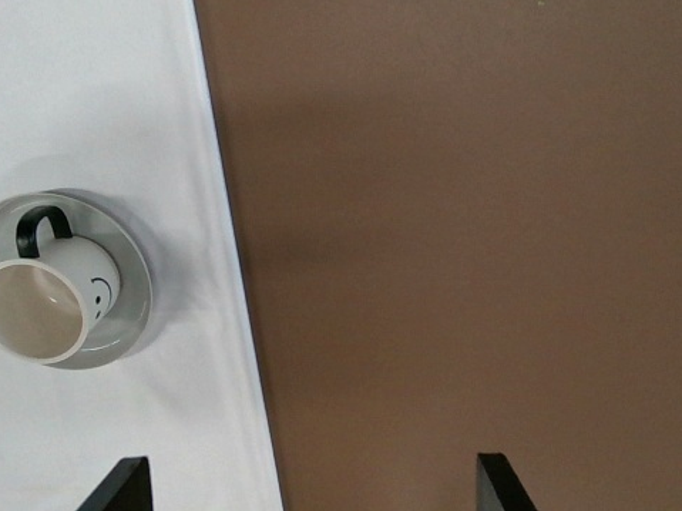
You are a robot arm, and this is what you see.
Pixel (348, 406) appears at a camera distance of 586 millimetres.
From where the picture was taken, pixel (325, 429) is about 596 millimetres away.
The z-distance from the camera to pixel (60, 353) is 485 millimetres.
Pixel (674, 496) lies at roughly 600 millimetres from the camera.
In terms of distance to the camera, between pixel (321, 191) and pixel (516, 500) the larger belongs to pixel (321, 191).
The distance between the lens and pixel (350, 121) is 487 millimetres.
